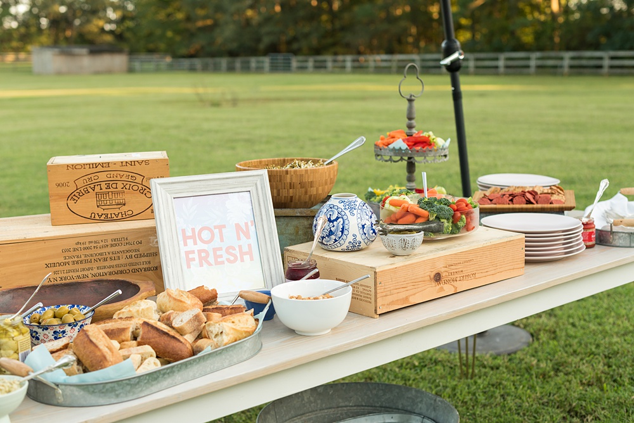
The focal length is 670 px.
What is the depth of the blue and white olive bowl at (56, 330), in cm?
147.1
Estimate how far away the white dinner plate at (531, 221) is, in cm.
219.3
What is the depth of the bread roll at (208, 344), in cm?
140.4
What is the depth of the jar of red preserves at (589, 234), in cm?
221.5
